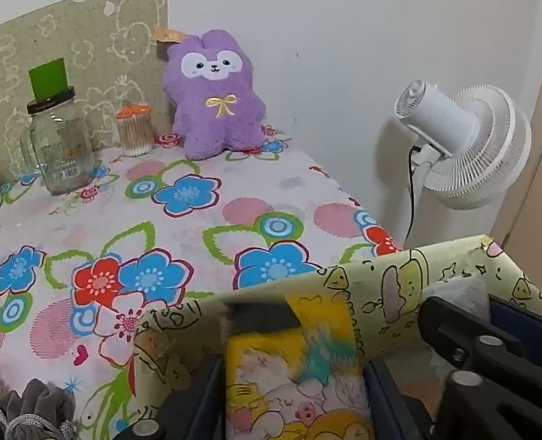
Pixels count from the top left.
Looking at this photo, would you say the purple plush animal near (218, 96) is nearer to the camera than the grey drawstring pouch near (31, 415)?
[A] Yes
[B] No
[B] No
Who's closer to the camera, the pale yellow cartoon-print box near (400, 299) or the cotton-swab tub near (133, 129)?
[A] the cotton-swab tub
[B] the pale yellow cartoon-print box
[B] the pale yellow cartoon-print box
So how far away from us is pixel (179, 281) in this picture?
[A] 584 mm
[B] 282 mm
[B] 282 mm
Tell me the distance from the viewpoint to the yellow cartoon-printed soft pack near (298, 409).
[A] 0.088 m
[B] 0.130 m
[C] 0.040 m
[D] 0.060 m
[A] 0.088 m
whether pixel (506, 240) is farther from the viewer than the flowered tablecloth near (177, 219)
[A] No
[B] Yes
[B] Yes
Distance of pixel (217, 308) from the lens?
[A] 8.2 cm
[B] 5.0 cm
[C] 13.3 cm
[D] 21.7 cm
[C] 13.3 cm
